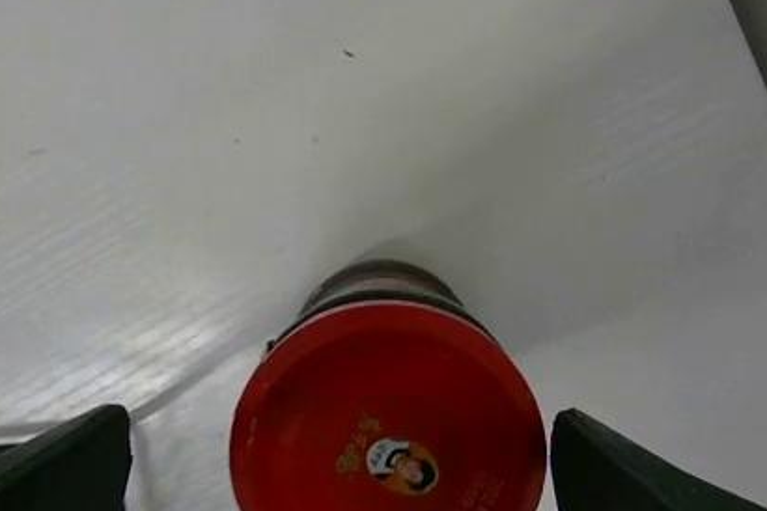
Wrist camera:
the red lid left or right of hand	right
